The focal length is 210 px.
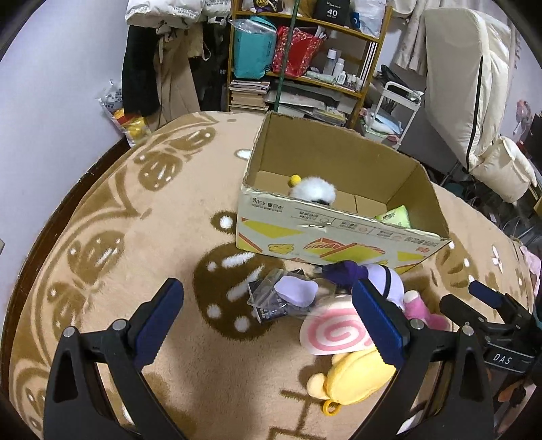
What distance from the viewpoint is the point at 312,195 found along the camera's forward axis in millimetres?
264

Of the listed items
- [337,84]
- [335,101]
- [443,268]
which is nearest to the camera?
[443,268]

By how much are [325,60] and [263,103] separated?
417 mm

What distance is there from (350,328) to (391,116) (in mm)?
1127

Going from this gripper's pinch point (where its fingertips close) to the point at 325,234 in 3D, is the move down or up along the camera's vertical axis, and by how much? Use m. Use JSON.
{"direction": "up", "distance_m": 0.022}

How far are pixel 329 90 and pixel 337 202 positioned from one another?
2.918 feet

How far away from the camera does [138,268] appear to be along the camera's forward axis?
0.714 feet

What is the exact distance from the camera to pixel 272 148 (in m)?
0.287

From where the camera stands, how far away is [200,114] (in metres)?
0.487

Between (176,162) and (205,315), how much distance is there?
10.62 inches

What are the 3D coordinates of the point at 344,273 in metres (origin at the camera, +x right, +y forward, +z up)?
(0.080, 0.204, -0.055)

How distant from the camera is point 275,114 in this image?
24.1 cm

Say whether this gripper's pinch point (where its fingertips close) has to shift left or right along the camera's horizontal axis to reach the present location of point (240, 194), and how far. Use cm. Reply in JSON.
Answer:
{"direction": "left", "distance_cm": 2.2}

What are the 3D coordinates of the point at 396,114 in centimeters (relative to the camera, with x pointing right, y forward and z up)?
(73.0, 91.0, 60.5)

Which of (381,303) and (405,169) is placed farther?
(405,169)

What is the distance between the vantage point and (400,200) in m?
0.293

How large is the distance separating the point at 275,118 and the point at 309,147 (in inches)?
2.47

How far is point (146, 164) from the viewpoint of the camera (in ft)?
1.089

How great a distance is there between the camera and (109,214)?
26.3 cm

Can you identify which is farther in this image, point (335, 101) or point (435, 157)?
point (435, 157)

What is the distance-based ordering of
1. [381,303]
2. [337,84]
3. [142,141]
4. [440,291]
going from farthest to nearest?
1. [337,84]
2. [142,141]
3. [440,291]
4. [381,303]

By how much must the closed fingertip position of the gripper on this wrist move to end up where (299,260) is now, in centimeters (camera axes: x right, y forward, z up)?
(3.9, 12.3, -1.4)

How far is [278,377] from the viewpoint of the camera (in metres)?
0.174

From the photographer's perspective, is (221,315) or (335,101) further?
(335,101)

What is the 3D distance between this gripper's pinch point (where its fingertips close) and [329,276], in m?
0.105

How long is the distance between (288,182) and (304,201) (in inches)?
6.52

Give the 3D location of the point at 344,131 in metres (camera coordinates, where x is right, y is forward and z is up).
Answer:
(0.100, 0.245, 0.118)
